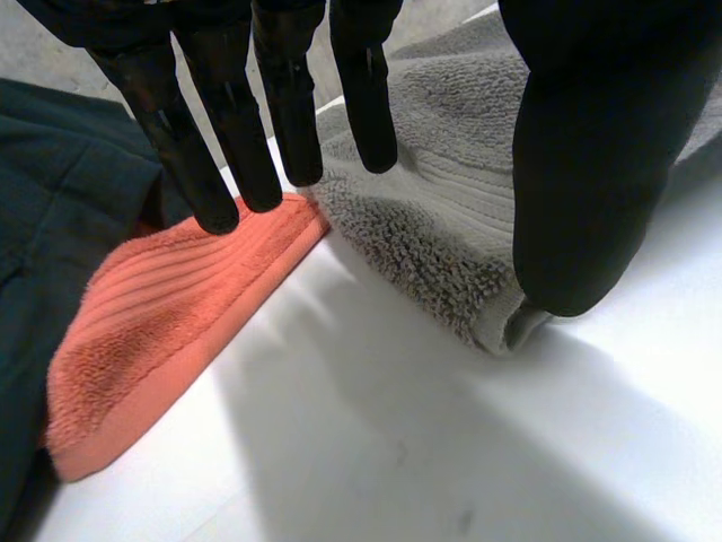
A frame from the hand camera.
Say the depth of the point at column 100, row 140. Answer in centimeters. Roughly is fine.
24 cm
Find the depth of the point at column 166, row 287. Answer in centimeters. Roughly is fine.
21 cm
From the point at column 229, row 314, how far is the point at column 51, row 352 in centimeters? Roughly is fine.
7 cm
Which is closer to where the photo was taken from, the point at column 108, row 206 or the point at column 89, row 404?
the point at column 89, row 404
